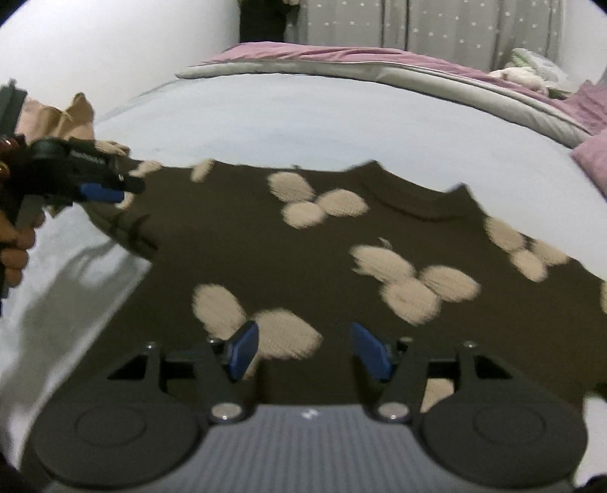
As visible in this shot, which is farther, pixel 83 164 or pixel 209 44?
pixel 209 44

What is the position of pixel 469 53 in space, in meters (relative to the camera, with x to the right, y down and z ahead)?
(1.206, -1.573, 1.432)

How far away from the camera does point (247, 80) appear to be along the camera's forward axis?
0.87 metres

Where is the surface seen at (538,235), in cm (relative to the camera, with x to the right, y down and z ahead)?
(28.5, -3.2, 26.4)

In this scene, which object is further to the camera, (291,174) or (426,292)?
(291,174)

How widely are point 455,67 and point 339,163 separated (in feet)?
2.47

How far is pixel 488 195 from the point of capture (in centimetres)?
32.0

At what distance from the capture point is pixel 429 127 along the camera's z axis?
0.49 m

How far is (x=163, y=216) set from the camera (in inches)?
10.67

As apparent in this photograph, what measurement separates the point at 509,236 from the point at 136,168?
1.628 feet

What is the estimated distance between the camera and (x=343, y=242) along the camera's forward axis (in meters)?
0.24

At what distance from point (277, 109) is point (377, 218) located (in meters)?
0.44

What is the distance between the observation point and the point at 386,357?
8.8 centimetres

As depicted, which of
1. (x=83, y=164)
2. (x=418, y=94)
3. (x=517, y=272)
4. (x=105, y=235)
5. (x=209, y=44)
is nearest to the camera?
(x=83, y=164)

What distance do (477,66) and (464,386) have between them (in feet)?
7.91

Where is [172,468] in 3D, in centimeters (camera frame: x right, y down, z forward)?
(-2.5, 3.7, 3.6)

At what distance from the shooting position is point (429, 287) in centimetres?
20.6

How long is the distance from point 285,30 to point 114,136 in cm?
221.5

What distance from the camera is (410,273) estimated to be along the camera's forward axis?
0.709 ft

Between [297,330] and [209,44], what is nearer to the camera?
[297,330]

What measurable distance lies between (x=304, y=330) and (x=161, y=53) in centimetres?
219.3

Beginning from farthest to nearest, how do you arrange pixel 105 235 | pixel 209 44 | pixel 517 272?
1. pixel 209 44
2. pixel 105 235
3. pixel 517 272

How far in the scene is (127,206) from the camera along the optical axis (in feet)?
0.98
